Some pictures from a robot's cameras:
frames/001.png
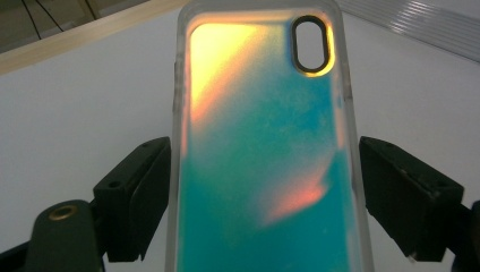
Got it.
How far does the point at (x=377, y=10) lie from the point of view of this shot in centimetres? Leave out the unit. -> 33.2
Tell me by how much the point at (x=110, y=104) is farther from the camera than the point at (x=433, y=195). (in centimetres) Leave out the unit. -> 17.9
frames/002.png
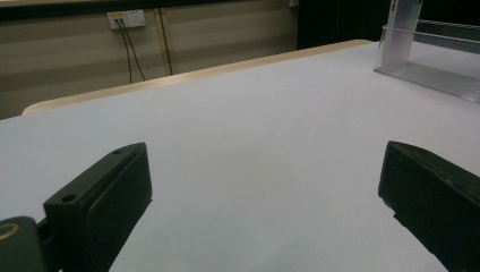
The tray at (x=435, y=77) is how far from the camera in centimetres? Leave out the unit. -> 35.4
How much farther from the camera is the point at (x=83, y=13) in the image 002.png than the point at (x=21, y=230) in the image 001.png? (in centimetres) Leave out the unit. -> 92.1
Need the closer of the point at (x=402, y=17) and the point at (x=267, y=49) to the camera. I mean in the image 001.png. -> point at (x=267, y=49)
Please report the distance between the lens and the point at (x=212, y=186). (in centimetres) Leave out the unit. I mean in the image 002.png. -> 21.5
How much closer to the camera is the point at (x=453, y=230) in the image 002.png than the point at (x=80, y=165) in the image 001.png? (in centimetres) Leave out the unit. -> 13.5
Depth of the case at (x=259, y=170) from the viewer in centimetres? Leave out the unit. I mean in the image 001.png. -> 8.5
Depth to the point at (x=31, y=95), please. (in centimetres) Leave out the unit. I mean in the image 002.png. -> 115.7
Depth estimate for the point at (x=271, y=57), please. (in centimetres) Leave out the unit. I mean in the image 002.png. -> 57.8
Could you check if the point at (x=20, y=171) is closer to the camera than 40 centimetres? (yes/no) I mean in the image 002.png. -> yes
